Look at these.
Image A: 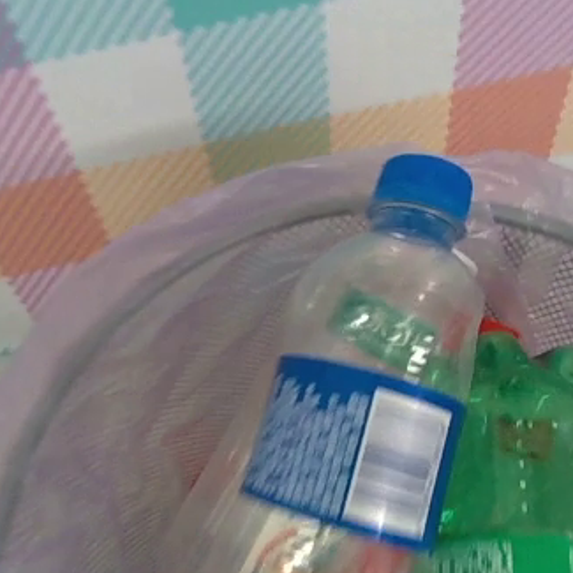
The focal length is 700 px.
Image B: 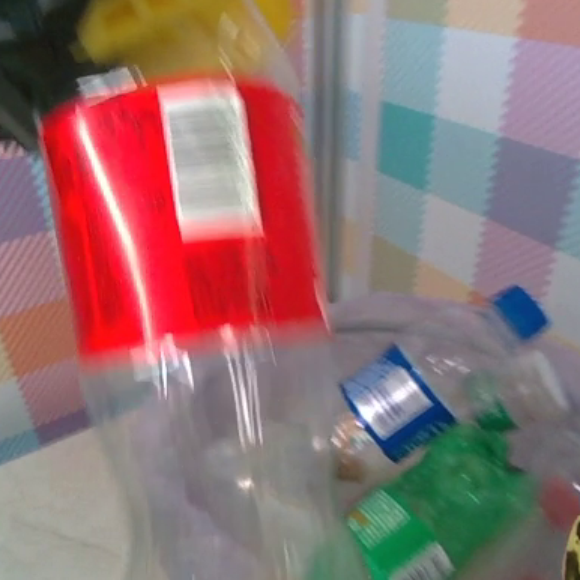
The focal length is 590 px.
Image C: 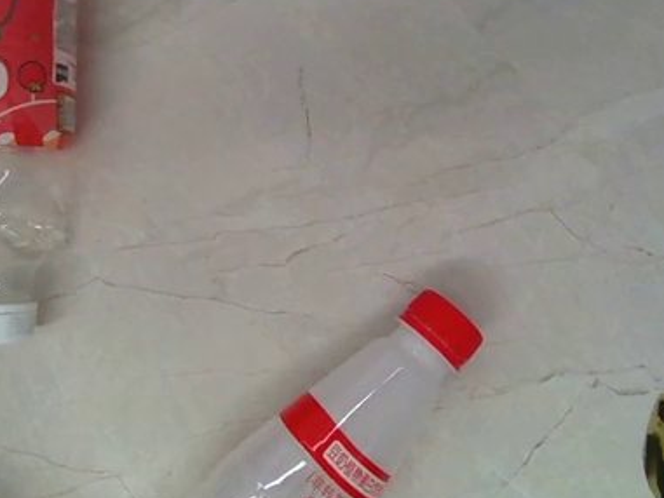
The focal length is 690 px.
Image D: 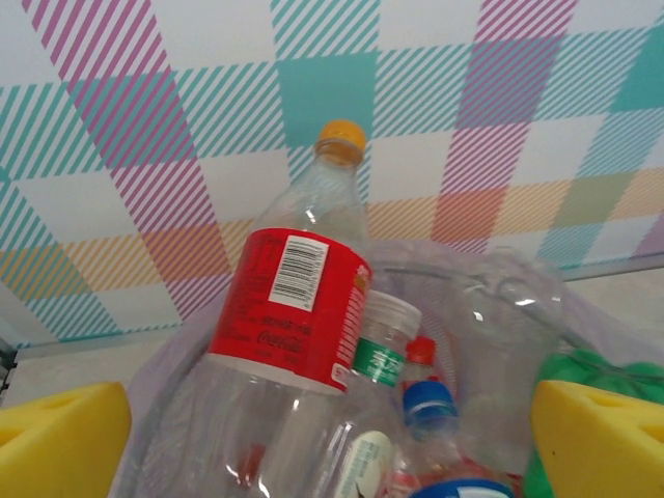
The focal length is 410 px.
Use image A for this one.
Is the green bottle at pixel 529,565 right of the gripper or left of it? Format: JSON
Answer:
{"result": "right"}
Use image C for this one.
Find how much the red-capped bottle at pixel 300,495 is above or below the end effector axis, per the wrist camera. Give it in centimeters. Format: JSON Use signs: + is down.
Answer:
{"down_cm": 12.8}
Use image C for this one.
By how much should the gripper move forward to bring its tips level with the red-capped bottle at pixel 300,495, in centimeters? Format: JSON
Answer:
{"result_cm": 9.2}
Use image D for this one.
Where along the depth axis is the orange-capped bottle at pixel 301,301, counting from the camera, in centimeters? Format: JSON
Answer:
{"result_cm": 18.1}
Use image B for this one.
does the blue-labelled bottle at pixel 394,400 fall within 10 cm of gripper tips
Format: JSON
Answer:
{"result": false}
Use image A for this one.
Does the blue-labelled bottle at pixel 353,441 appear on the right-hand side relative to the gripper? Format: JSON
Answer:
{"result": true}
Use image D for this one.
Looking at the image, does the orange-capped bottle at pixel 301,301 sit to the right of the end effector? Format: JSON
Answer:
{"result": false}
